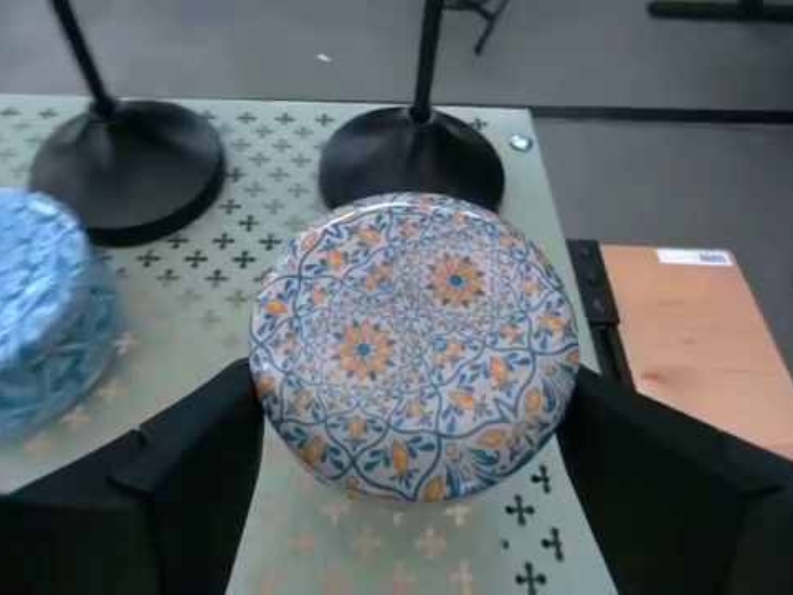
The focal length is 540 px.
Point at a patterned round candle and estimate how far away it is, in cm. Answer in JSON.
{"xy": [417, 352], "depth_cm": 10.0}
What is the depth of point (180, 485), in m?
0.07
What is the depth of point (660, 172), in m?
1.64
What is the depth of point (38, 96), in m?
0.22
